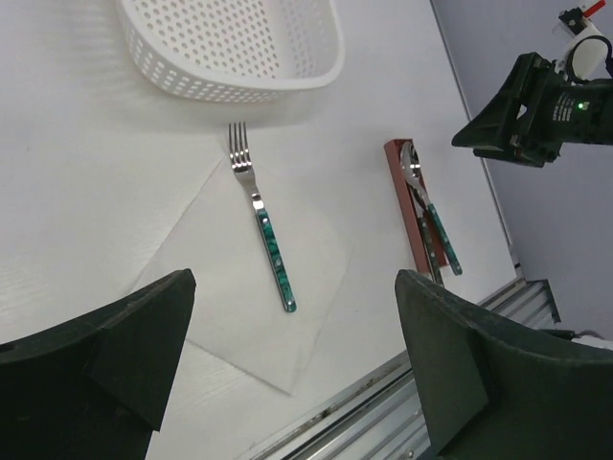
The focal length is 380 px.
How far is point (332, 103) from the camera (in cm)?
52.0
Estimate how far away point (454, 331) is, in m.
0.092
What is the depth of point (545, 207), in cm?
71.9
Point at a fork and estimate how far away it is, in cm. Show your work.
Position in the image: (237, 129)
Edge pixels: (232, 124), (284, 309)
Apparent span = √((284 − 232)² + (309 − 124)²) = 192 px
True span ≈ 21.4 cm
Depth = focal length × true span ÷ apparent span = 380 × 21.4 ÷ 192 = 42.4 cm
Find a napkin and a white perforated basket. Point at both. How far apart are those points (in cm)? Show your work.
Napkin: at (241, 325), depth ≈ 38.2 cm
White perforated basket: at (203, 50), depth ≈ 41.8 cm
Difference in the image plane ≈ 30.4 cm
Depth difference = 41.8 − 38.2 = 3.6 cm
Distance = √(difference in the image plane² + depth difference²) = √(30.4² + 3.6²) = 30.6 cm
